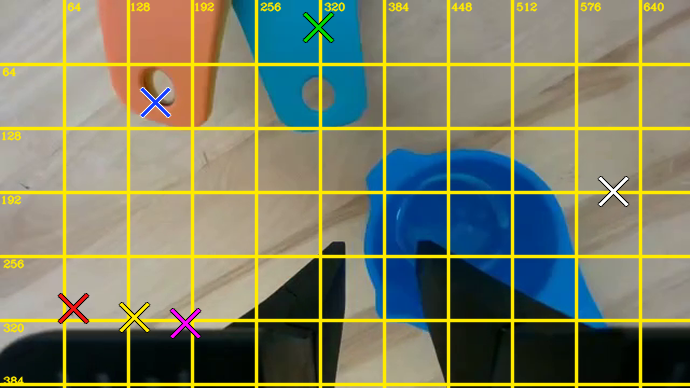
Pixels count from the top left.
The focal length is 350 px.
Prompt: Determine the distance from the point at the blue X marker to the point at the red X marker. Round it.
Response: 0.14 m

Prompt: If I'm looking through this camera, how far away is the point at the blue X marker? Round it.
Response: 0.10 m

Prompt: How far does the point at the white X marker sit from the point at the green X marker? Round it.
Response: 0.13 m

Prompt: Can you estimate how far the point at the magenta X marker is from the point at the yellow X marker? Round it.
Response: 0.03 m

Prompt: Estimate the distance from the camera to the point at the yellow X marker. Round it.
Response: 0.17 m

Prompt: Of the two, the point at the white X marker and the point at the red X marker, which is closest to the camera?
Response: The point at the white X marker

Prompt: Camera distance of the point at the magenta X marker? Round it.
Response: 0.17 m

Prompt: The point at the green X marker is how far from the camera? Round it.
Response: 0.09 m

